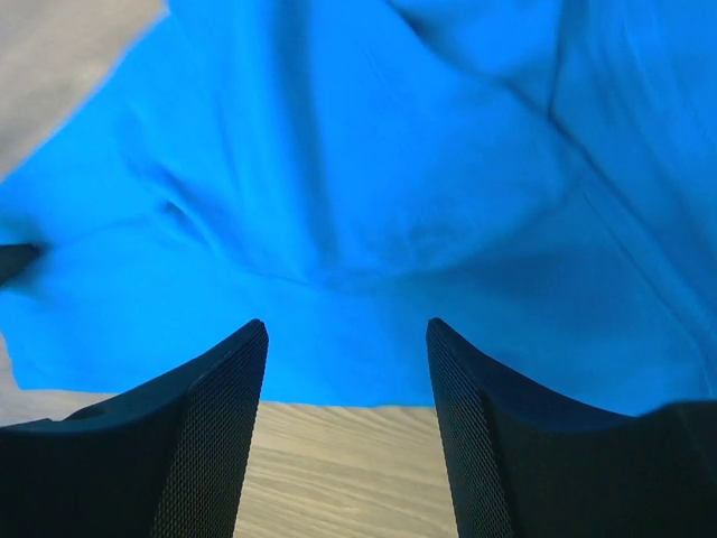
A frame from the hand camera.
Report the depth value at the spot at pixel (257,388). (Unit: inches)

5.5 in.

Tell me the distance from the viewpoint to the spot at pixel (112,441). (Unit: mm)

60 mm.

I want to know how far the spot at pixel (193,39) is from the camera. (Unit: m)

0.197 m.

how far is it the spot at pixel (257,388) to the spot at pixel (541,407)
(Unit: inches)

3.5 in.

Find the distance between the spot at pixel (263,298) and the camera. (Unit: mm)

236 mm.

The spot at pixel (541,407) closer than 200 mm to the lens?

Yes.

